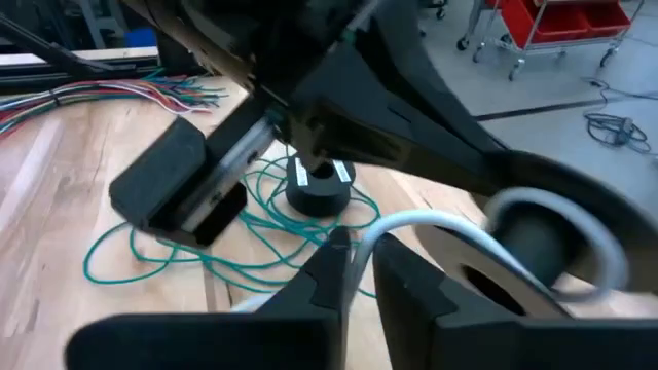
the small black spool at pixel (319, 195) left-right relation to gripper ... Left
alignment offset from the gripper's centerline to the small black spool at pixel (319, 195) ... 2.2 cm left and 5.8 cm down
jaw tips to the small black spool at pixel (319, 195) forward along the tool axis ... 18.5 cm
